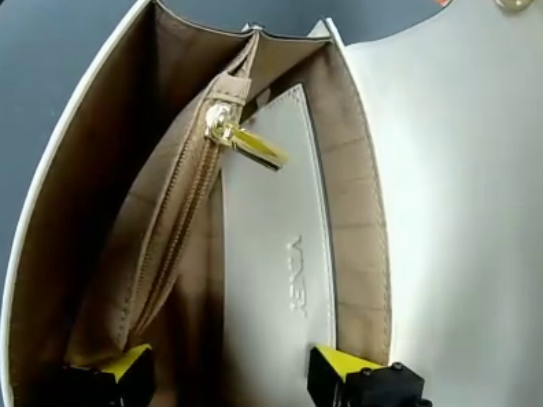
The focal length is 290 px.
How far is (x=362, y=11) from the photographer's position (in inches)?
11.49

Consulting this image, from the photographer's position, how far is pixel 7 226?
135mm

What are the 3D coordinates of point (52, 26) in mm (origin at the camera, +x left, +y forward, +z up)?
(187, 172, 174)

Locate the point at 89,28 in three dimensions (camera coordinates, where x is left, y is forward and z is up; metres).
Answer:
(0.148, 0.183, 0.161)

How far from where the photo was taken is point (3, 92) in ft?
0.487

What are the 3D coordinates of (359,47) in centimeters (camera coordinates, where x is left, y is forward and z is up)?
(-9.9, 27.1, 16.9)

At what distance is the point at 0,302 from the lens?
0.122 meters

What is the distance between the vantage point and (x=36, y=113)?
0.513 feet

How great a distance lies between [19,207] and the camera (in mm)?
141

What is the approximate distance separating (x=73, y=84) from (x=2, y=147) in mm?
73

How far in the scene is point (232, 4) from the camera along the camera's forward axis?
0.230 metres

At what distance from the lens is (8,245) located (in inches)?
5.25

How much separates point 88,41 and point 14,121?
0.293ft

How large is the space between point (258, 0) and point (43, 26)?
8.21 inches

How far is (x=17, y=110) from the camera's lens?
15.1 centimetres

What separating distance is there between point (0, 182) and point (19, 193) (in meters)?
0.022
